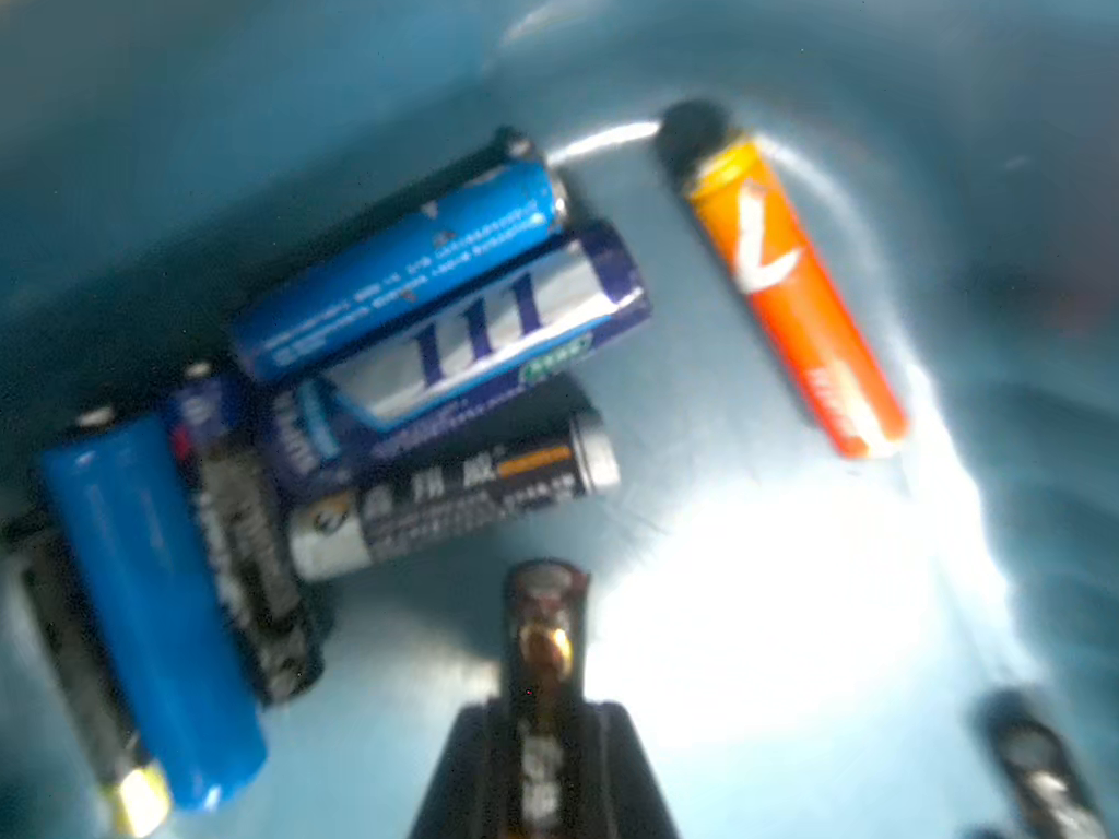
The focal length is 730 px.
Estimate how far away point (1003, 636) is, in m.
0.113
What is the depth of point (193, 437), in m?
0.088
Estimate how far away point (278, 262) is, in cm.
9.3
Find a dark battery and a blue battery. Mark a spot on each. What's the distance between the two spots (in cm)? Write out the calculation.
Dark battery: at (525, 472), depth ≈ 9.3 cm
Blue battery: at (109, 476), depth ≈ 8.5 cm
Offset in the image plane ≈ 4.8 cm
Depth offset = 9.3 - 8.5 = 0.8 cm
Total distance = √(offset in the image plane² + depth offset²) = √(4.8² + 0.8²) = 4.9 cm
